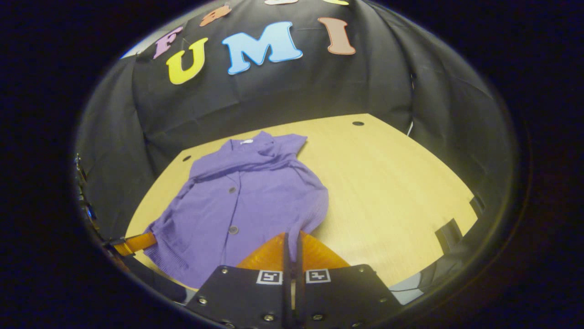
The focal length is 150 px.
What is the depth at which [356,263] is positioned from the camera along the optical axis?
0.169 metres

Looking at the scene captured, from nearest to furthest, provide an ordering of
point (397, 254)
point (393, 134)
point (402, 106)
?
point (397, 254)
point (393, 134)
point (402, 106)

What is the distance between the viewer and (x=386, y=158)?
0.357 metres

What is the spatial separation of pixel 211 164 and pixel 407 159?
0.593 meters

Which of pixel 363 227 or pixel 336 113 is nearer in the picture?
pixel 363 227

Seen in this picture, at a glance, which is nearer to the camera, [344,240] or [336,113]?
[344,240]

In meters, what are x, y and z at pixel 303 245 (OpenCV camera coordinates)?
(0.009, 0.079, 0.115)

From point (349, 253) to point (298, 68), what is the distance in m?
0.727

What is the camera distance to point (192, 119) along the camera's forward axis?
2.026 feet

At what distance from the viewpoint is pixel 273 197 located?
310 millimetres

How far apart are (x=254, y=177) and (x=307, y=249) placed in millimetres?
289

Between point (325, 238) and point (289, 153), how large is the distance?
0.267 meters

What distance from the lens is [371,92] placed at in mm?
578

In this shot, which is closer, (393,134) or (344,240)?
(344,240)

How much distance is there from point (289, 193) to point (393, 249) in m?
0.249

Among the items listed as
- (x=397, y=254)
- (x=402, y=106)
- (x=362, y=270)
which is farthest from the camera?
(x=402, y=106)

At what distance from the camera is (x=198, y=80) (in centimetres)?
49.0

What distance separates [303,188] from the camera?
1.042 ft

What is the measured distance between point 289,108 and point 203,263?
712 mm

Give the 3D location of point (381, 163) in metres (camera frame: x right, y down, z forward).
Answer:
(0.241, -0.015, 0.347)

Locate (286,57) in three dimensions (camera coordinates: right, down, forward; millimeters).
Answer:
(-27, -540, 457)

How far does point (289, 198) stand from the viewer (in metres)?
0.299

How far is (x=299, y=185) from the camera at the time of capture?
32.6cm
